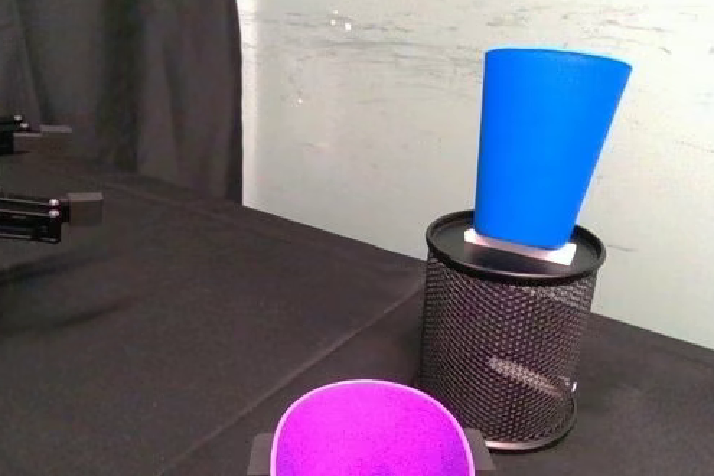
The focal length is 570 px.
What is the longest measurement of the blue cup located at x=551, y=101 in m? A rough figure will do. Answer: 0.08m
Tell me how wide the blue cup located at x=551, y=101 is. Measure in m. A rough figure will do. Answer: 0.05m
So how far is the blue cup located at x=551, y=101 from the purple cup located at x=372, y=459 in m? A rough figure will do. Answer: 0.16m
